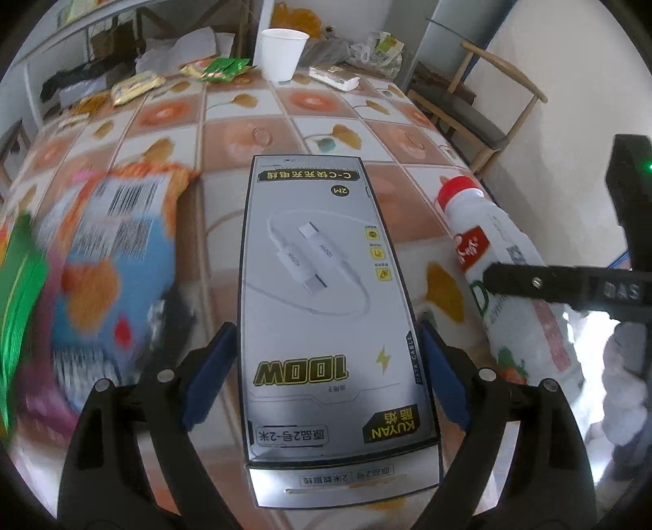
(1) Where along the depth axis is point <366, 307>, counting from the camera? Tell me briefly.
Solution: The photo places point <366, 307> at a depth of 110 millimeters.
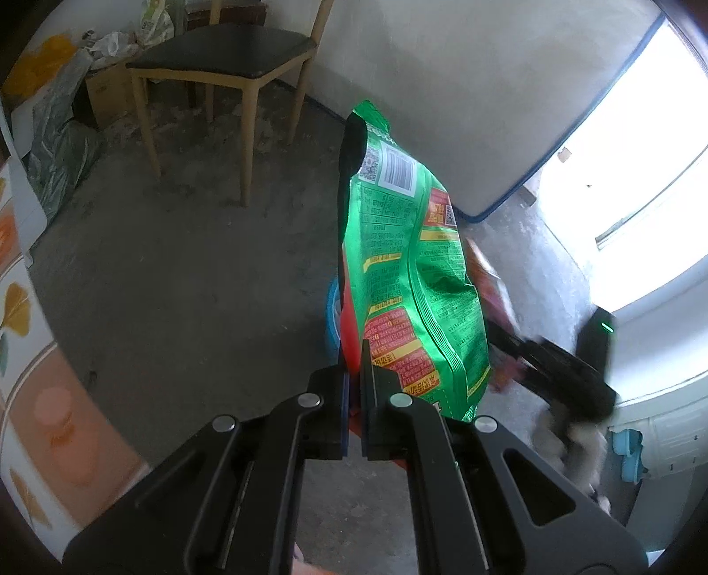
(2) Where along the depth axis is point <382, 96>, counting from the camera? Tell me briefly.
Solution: The photo places point <382, 96> at a depth of 802 millimeters.
